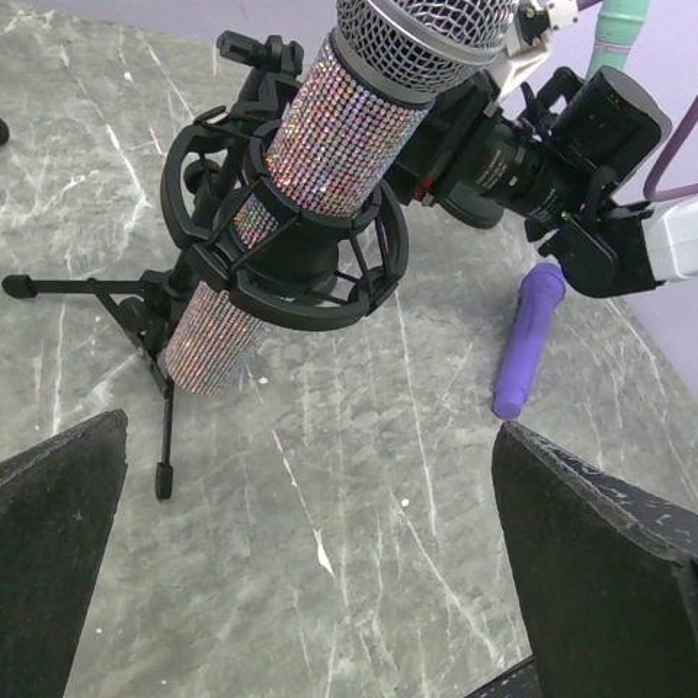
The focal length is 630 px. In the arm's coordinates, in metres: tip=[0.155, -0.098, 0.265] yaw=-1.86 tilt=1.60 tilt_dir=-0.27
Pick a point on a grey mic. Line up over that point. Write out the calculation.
Grey mic: pixel (406, 47)
Going straight down, the gripper lands at: (91, 672)
Offset right in the image ≈ -0.003 m
Offset up in the image ≈ 0.086 m
Image right, in the arm's axes = (cos(yaw), sin(yaw)) = (cos(-1.86), sin(-1.86)) = (-0.285, -0.958)
Image up, in the arm's axes = (-sin(yaw), cos(yaw)) = (0.958, -0.285)
Move = offset right * image right + offset up * image up = -0.003 * (-0.285, -0.958) + 0.086 * (0.958, -0.285) = (0.083, -0.022) m
New position = tip + move = (0.155, -0.098) + (0.083, -0.022) = (0.238, -0.120) m
Length of the move = sqrt(0.083^2 + (-0.022)^2) = 0.086 m
Already lined up (within 0.02 m)? 0.086 >= 0.02, so no
